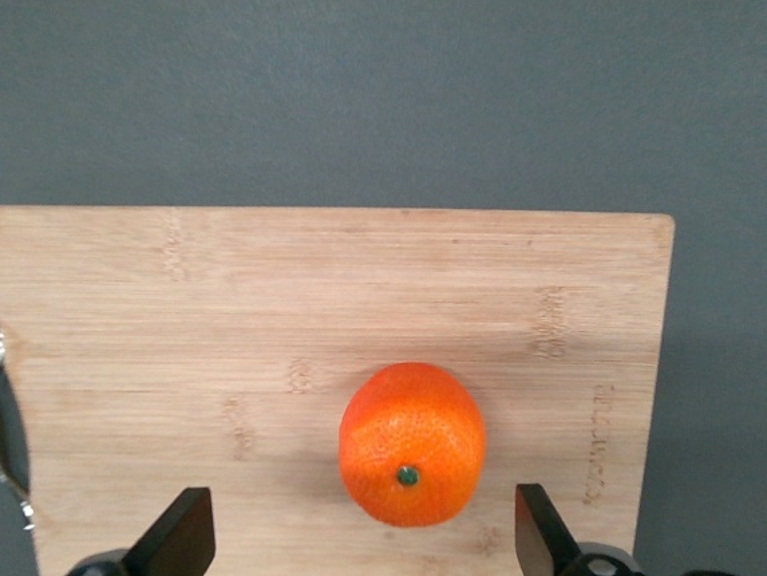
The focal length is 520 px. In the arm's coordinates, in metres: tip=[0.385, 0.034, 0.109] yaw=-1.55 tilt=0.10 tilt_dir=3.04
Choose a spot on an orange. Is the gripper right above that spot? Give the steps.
Orange: at (411, 434)
Spot straight below the gripper: (374, 458)
Error right in the picture ≈ 0.014 m
Error up in the picture ≈ 0.010 m
Picture right, in the arm's axes = (cos(yaw), sin(yaw)) = (cos(-1.55), sin(-1.55)) = (0.021, -1.000)
Picture up, in the arm's axes = (-sin(yaw), cos(yaw)) = (1.000, 0.021)
Move = error right × picture right + error up × picture up = 0.014 × (0.021, -1.000) + 0.010 × (1.000, 0.021) = (0.010, -0.014) m
Goal = tip + move = (0.385, 0.034) + (0.010, -0.014) = (0.395, 0.020) m
Length of the move = √(0.010² + (-0.014)²) = 0.017 m
Lined up (within 0.02 m)? 0.017 < 0.02, so yes
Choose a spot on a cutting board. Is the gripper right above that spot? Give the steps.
Cutting board: at (190, 344)
Spot straight below the gripper: (374, 458)
Error right in the picture ≈ -0.095 m
Error up in the picture ≈ 0.035 m
Picture right, in the arm's axes = (cos(yaw), sin(yaw)) = (cos(-1.55), sin(-1.55)) = (0.021, -1.000)
Picture up, in the arm's axes = (-sin(yaw), cos(yaw)) = (1.000, 0.021)
Move = error right × picture right + error up × picture up = -0.095 × (0.021, -1.000) + 0.035 × (1.000, 0.021) = (0.033, 0.096) m
Goal = tip + move = (0.385, 0.034) + (0.033, 0.096) = (0.418, 0.130) m
Length of the move = √(0.033² + 0.096²) = 0.102 m
Lined up (within 0.02 m)? 0.102 ≥ 0.02, so no
